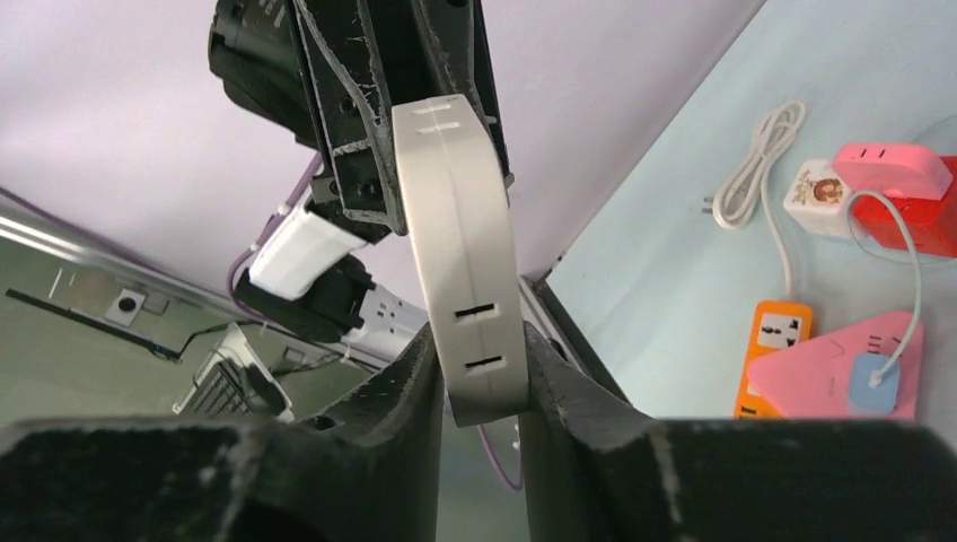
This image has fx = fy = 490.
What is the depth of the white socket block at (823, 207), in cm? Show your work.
Real span ≈ 7.5 cm
Endpoints: (798, 174), (848, 239)
Apparent span = √((848 − 798)² + (239 − 174)²) = 82 px
Distance from the camera = focal length × real span / apparent span = 490 × 7.5 / 82 = 44.8 cm
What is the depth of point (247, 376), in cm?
84.2
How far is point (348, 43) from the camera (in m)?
0.160
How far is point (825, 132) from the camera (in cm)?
56.0
